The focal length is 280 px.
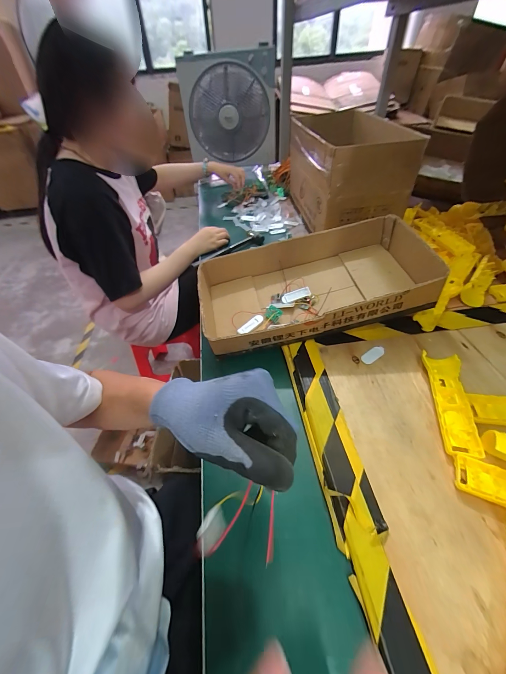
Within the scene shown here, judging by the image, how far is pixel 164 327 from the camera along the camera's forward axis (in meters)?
0.887

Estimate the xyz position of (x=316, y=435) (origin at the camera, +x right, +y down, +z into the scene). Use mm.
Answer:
(91, 137, 409)

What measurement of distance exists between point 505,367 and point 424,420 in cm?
19.4

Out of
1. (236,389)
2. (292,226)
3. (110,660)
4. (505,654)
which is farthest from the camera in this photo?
(292,226)

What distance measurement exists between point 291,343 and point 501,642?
0.388 meters

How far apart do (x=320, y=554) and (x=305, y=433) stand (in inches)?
5.35

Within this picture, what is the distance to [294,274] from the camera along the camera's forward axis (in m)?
0.647

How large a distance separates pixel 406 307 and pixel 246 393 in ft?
1.306

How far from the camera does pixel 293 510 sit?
0.367 meters

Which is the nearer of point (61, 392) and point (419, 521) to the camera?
point (61, 392)

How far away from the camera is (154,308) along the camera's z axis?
0.842 metres

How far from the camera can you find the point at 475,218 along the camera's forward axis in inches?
27.21

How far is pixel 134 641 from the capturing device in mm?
337

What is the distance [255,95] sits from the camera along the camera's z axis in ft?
3.312

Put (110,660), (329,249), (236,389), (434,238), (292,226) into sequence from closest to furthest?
(236,389) → (110,660) → (329,249) → (434,238) → (292,226)

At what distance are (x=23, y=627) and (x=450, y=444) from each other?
18.56 inches

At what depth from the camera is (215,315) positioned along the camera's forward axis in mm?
622

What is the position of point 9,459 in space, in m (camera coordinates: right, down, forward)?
(-0.202, 0.099, 0.234)

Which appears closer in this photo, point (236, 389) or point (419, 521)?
point (236, 389)

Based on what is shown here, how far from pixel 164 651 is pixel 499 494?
1.434 feet

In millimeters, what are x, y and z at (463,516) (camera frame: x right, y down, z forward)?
(238, 200, 334)

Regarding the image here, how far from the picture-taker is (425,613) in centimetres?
28.5

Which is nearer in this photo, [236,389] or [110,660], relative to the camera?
[236,389]
